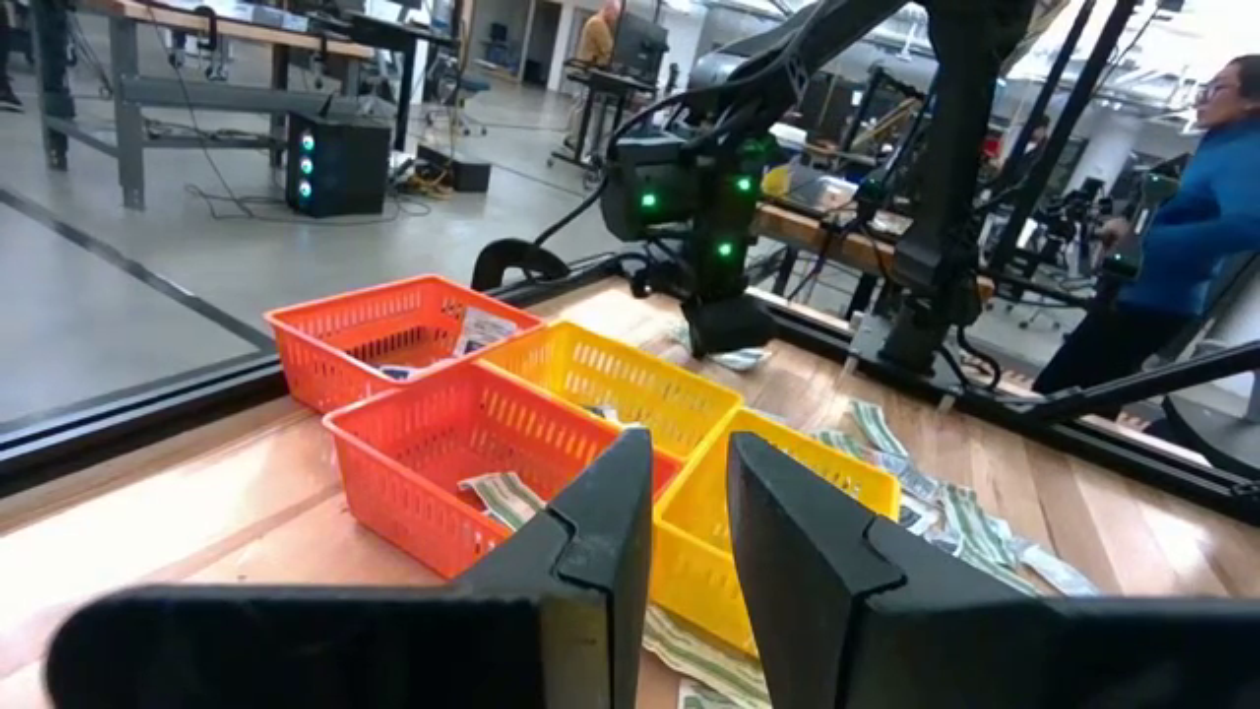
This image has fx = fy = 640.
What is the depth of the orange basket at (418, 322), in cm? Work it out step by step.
Physical size ~ 15.4 cm
Opposite edges: (284, 367), (487, 297)
Size in pixels = sqrt((487 - 284)**2 + (367 - 297)**2) = 215 px
Depth = focal length * physical size / size in pixels = 640 * 15.4 / 215 = 45.8 cm
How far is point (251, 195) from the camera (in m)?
2.928
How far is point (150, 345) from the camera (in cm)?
169.3
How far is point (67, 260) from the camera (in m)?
1.993
